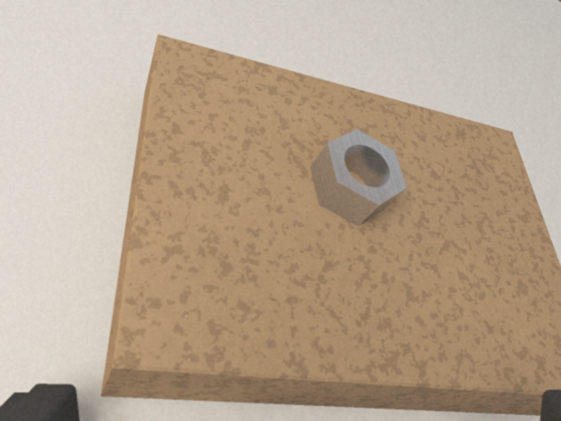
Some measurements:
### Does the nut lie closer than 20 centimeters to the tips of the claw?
yes

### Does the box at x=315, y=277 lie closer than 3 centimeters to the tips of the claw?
no

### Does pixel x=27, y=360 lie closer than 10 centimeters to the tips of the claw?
yes

